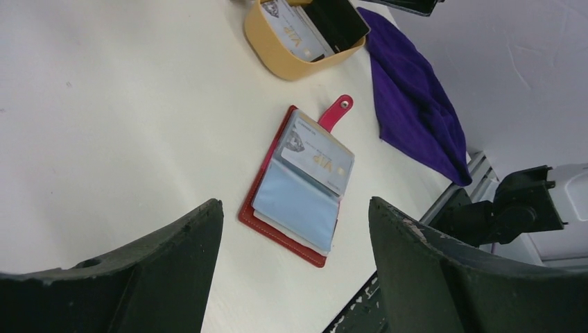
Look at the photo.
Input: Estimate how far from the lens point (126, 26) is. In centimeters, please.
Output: 27 cm.
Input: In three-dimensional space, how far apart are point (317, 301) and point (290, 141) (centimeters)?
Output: 16 cm.
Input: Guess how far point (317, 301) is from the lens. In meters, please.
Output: 0.29 m.
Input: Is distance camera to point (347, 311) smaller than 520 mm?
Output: Yes.
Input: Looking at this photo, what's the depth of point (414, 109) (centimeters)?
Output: 54 cm.
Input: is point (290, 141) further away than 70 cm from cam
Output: No.
